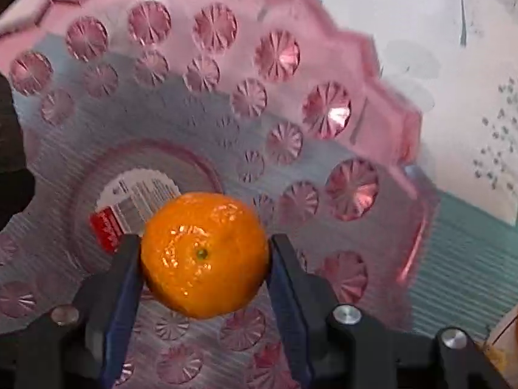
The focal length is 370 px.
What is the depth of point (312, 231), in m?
0.165
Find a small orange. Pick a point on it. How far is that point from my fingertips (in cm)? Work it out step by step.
Where the fingertips would meet: pixel (207, 249), depth: about 12.9 cm
Small orange: pixel (204, 245), depth: about 10.1 cm
Ahead = object depth - fingertip depth = 10.1 - 12.9 = -2.8 cm
Right of the fingertips: about -0.1 cm
Down from the fingertips: about -0.9 cm
Straight-line distance = sqrt(ahead^2 + right^2 + down^2) = sqrt((-2.8)^2 + (-0.1)^2 + (-0.9)^2) = 2.9 cm
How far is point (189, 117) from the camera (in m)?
0.226
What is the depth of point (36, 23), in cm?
21.8
